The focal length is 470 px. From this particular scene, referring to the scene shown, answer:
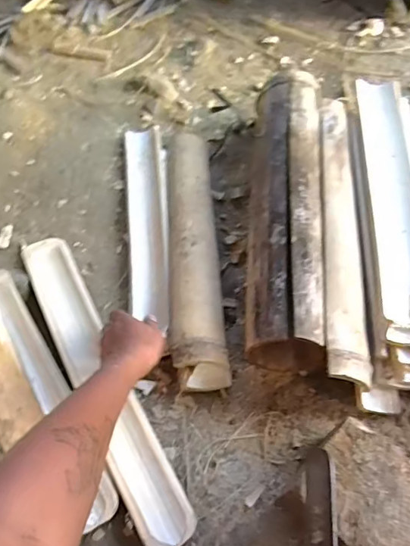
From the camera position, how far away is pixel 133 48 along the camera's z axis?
40.05 inches

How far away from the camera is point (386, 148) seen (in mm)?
740

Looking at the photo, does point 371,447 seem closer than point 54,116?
Yes

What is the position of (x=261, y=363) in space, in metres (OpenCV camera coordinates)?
(0.075, 0.120, 0.609)

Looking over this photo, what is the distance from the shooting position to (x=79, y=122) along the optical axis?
35.34 inches

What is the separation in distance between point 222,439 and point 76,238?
0.404 meters

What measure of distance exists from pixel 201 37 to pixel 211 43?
0.031m

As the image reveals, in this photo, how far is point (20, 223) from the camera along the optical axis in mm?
785

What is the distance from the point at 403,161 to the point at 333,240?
19.0cm

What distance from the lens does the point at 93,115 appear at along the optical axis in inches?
35.75

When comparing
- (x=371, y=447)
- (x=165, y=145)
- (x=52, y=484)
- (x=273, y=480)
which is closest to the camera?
(x=52, y=484)

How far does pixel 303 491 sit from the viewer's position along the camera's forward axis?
43.9 centimetres

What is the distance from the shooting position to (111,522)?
52.0 cm

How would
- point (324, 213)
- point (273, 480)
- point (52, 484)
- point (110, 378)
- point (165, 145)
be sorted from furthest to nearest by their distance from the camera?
1. point (165, 145)
2. point (324, 213)
3. point (273, 480)
4. point (110, 378)
5. point (52, 484)

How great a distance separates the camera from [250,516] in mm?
514

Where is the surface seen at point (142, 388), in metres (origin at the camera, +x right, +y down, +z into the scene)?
(-0.083, 0.156, 0.614)

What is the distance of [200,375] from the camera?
59.1 centimetres

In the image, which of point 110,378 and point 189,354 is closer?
point 110,378

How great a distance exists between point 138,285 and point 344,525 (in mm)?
416

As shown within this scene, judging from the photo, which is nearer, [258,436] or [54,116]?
[258,436]

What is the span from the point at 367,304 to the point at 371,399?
12.0 centimetres

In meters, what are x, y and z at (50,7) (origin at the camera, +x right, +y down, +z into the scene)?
(-0.340, -0.577, 1.092)

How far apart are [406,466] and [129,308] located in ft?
1.335
